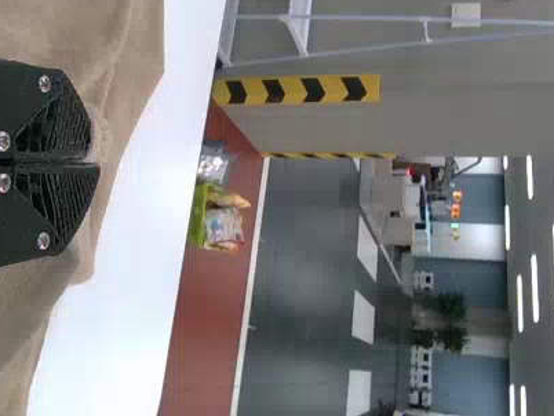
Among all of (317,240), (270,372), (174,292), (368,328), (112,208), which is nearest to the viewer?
(112,208)

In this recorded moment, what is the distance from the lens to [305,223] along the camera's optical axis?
14.520ft

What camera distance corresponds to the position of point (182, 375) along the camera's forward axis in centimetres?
245.4

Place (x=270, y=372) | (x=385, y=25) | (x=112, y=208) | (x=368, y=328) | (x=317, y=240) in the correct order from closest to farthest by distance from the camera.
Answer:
(x=112, y=208), (x=385, y=25), (x=270, y=372), (x=317, y=240), (x=368, y=328)

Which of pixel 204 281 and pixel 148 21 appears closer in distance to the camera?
pixel 148 21

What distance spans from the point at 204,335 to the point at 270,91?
120.9 centimetres

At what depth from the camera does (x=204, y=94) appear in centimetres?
66.8

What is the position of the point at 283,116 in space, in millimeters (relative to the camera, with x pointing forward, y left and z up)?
(2709, -31, 463)

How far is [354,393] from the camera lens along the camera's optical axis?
22.540 ft

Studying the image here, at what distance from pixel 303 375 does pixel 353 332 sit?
2.297 m

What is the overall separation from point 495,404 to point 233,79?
12.564m

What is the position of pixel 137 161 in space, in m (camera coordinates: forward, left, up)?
(0.534, 0.138, 0.046)

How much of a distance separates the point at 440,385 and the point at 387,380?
3.831 metres

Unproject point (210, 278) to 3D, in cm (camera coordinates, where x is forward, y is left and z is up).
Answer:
(270.9, 32.7, -34.5)

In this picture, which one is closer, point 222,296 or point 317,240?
point 222,296

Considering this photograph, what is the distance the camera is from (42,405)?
42.4cm

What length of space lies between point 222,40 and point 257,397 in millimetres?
2168

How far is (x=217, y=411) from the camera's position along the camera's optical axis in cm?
285.1

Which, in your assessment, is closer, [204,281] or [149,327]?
[149,327]

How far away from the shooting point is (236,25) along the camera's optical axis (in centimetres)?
261.0

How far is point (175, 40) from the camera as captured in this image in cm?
59.6

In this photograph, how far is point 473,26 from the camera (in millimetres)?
2283

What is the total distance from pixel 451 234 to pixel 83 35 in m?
12.996
